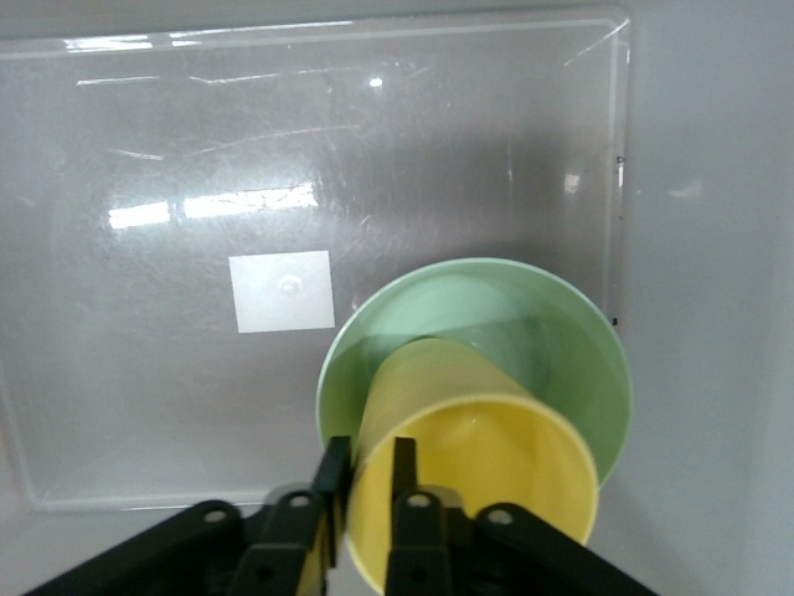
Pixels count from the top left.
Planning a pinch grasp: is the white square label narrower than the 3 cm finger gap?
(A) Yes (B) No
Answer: B
